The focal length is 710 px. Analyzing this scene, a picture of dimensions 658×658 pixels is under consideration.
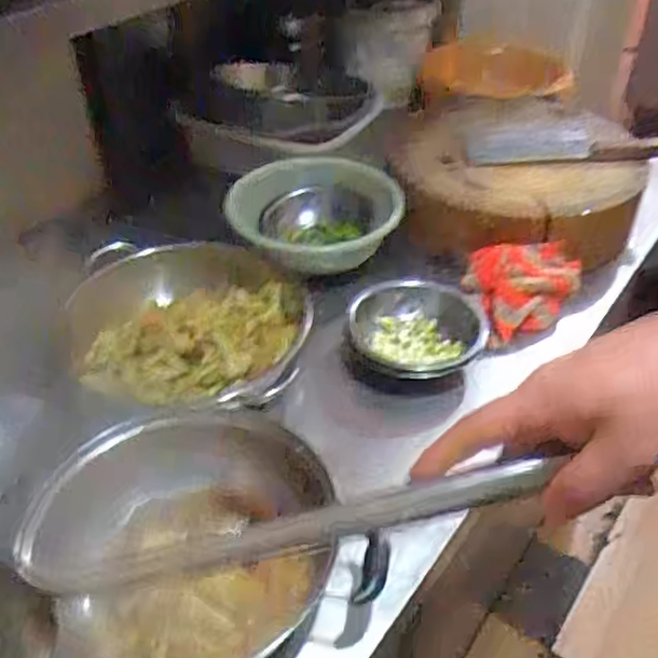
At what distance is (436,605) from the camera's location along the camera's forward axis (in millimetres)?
615

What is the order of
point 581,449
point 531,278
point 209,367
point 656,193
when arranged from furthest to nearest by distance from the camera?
point 656,193 → point 531,278 → point 209,367 → point 581,449

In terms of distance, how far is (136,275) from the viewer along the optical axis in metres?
0.95

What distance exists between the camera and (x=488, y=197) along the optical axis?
1059 mm

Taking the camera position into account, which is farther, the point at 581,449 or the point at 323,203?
the point at 323,203

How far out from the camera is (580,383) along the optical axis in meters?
0.35

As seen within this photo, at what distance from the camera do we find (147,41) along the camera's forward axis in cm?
99.7

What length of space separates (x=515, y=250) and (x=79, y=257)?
586 mm

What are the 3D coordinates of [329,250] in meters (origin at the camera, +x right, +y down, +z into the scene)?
(0.001, -0.108, 0.983)

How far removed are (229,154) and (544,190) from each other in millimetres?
516

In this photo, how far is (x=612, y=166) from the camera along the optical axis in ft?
3.65

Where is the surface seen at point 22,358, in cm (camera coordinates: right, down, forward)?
(-36.2, 3.5, 84.5)

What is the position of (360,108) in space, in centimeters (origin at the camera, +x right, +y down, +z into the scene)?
(5.2, -36.2, 117.3)

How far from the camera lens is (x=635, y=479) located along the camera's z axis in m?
0.34

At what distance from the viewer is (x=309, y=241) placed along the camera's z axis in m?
1.07

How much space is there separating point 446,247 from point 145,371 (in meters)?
0.51

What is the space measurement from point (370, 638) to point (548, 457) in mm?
338

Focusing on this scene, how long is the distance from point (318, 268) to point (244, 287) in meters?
0.12

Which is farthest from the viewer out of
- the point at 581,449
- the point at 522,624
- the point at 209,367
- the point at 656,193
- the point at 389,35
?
the point at 389,35

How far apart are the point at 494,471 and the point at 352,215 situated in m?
0.82

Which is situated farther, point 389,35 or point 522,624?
point 389,35

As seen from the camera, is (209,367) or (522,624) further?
(209,367)

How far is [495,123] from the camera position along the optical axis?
4.264ft
